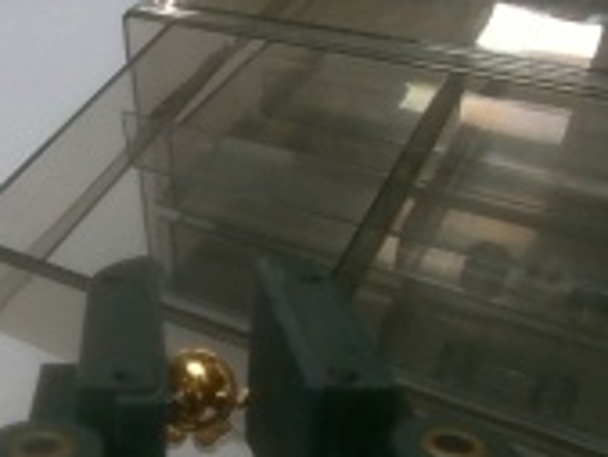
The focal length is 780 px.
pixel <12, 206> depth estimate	16.6 cm
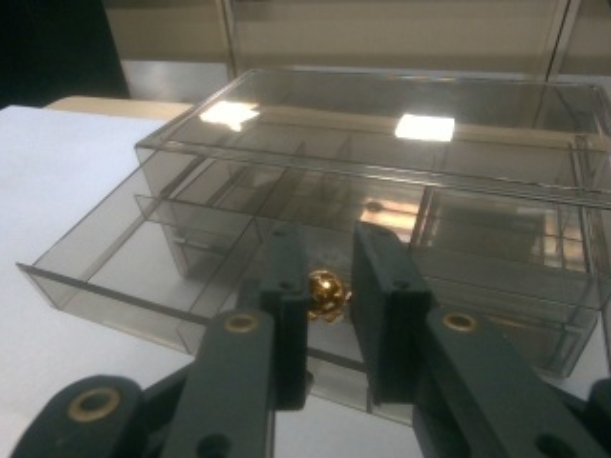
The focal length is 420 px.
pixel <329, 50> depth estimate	149.5 cm
